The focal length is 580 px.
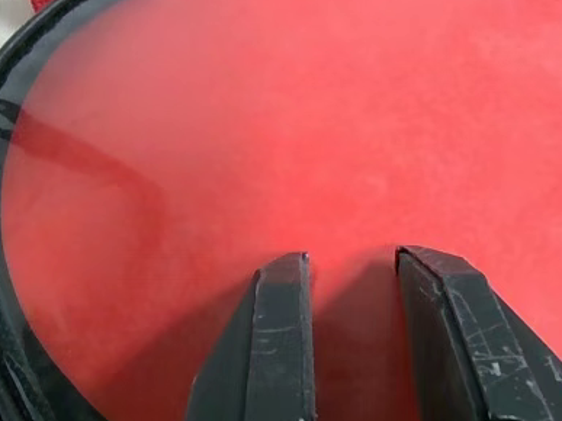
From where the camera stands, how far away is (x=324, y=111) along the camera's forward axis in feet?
0.396

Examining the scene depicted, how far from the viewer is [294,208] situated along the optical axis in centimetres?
10.9

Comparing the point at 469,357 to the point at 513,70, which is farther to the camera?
the point at 513,70

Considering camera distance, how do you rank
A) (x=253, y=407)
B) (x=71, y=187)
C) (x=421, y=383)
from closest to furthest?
(x=253, y=407) → (x=421, y=383) → (x=71, y=187)

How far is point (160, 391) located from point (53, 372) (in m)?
0.017

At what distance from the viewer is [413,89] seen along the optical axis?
0.125m

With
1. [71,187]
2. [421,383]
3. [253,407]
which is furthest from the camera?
[71,187]

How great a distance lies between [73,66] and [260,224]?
2.11 inches

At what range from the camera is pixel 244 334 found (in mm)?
71

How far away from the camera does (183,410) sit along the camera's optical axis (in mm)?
88

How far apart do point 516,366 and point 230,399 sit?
32mm

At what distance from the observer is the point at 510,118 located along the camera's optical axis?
12.1 cm

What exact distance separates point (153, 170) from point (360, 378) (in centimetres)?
5.5

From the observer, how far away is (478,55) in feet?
0.425

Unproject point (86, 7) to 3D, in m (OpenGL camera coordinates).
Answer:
(-0.043, 0.045, -0.128)

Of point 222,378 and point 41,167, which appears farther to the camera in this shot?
point 41,167

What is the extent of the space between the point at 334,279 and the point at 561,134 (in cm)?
6.0

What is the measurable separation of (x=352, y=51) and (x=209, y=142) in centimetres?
4.0

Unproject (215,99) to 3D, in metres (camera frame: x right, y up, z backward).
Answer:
(-0.014, 0.023, -0.120)

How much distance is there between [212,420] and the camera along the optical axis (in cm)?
5.9

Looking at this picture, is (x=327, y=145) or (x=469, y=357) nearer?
(x=469, y=357)

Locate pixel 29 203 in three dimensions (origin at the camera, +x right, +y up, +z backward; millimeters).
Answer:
(-46, 1, -107)

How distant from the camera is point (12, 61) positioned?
0.386 feet
